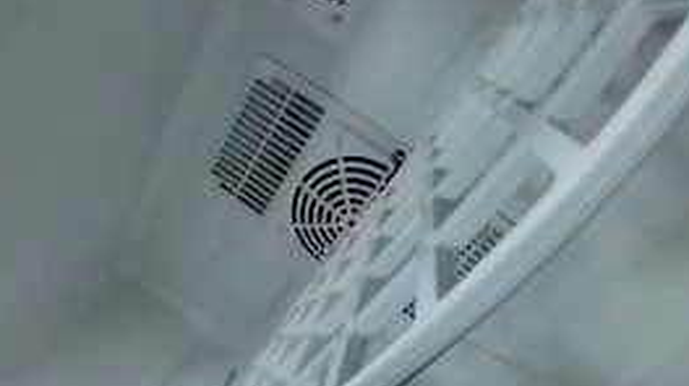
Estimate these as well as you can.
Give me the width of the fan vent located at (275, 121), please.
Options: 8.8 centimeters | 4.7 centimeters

4.7 centimeters

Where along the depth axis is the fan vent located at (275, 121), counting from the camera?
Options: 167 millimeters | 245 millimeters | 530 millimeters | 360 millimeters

245 millimeters

